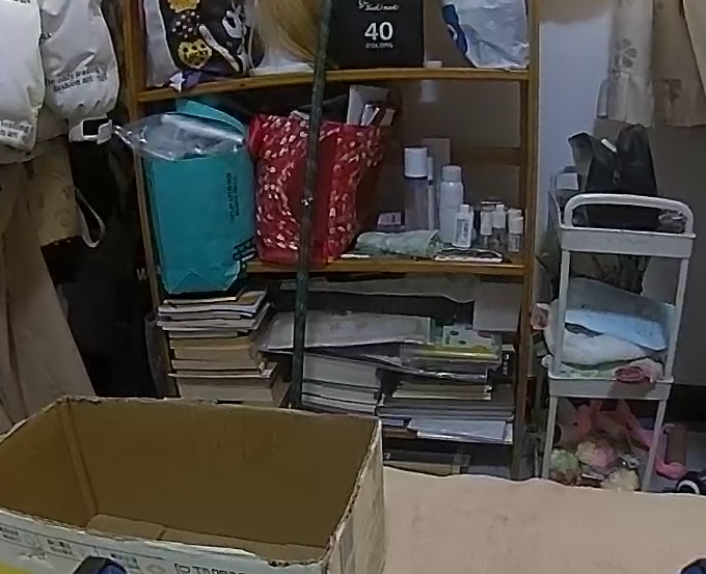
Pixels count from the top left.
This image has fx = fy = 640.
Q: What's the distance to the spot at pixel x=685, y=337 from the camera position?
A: 127.8 centimeters
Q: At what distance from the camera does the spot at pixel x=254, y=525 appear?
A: 43.2 centimeters
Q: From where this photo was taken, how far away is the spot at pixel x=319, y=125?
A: 99.4 centimeters
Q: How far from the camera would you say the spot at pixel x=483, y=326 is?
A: 114.9 centimeters
